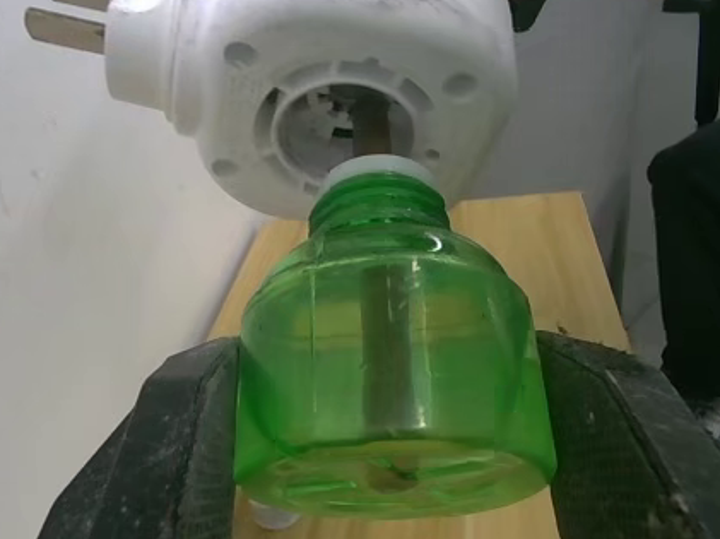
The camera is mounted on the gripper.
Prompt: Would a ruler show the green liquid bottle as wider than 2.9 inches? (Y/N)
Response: N

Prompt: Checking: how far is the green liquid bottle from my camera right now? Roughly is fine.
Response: 3 inches

